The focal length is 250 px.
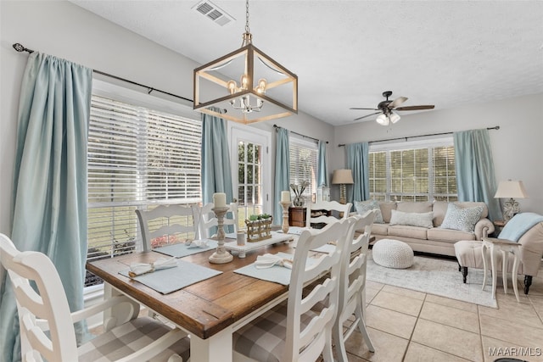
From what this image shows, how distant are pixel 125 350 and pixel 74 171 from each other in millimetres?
1514

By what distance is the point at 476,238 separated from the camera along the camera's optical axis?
153 inches

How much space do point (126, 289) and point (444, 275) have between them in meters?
3.82

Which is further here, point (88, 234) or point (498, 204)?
point (498, 204)

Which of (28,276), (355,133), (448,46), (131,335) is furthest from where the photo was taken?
(355,133)

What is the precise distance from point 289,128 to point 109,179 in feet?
10.6

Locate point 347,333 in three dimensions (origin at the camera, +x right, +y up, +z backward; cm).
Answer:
(51, -103, -168)

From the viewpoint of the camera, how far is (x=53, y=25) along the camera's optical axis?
2006 mm

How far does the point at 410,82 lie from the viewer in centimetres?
367

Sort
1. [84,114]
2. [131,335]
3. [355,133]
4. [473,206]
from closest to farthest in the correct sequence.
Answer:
1. [131,335]
2. [84,114]
3. [473,206]
4. [355,133]

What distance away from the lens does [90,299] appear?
2207 millimetres

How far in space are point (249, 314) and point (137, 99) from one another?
7.88 feet

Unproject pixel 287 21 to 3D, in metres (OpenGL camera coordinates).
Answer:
(0.14, 1.47, -2.31)

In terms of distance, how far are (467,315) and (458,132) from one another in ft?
12.1

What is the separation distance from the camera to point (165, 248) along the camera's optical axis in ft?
5.88

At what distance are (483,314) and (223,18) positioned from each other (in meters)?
3.65

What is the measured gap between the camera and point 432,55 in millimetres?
2922

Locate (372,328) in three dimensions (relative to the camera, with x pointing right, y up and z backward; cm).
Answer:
(88, -128, -217)

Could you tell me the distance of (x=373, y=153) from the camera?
5840 millimetres

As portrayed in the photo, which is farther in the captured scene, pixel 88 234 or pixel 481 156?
pixel 481 156

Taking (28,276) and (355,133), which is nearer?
(28,276)

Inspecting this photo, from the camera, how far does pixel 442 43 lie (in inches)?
106

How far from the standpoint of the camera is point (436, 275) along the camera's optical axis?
132 inches
